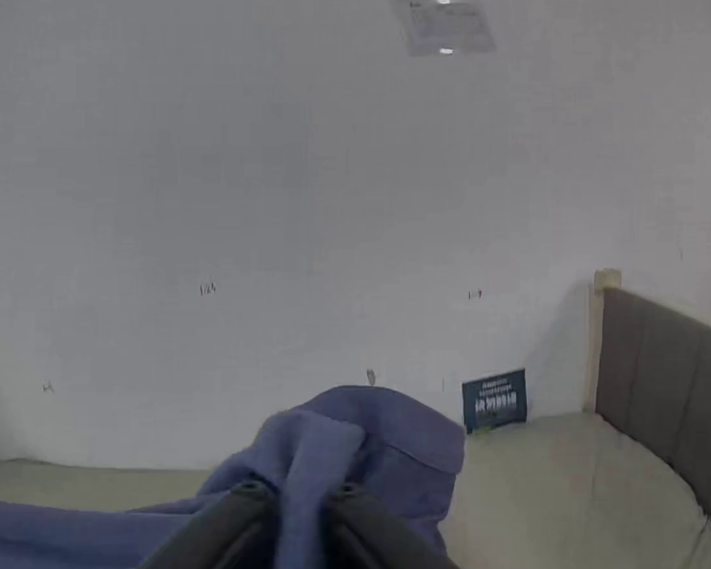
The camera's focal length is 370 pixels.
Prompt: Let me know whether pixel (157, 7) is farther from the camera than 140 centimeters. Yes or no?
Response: no

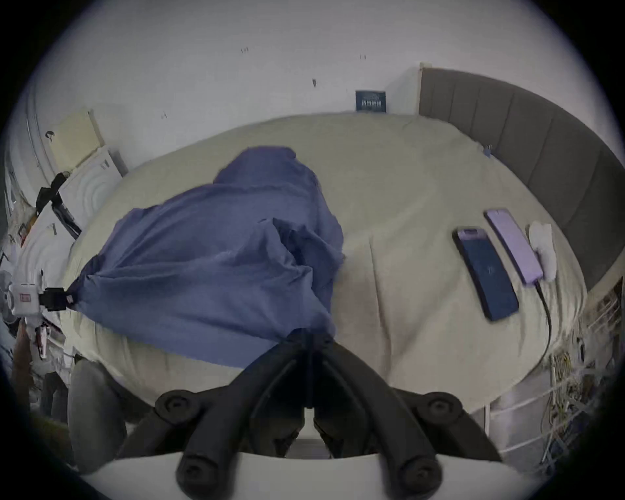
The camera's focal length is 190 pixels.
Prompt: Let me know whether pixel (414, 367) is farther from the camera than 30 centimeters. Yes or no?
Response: no

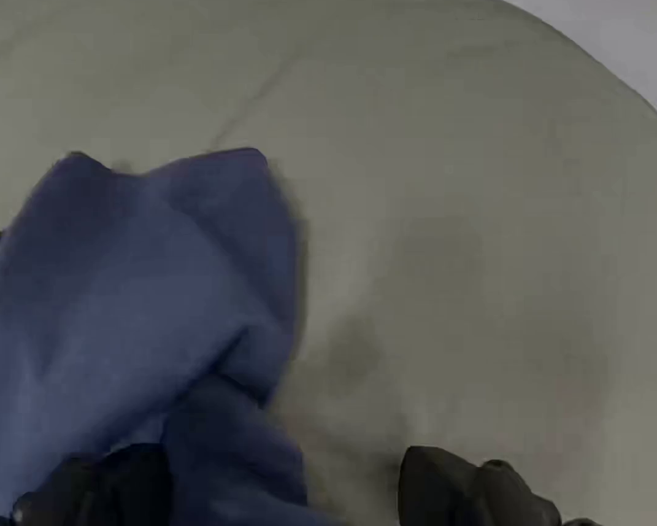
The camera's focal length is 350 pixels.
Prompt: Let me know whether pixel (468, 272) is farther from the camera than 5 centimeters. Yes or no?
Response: yes

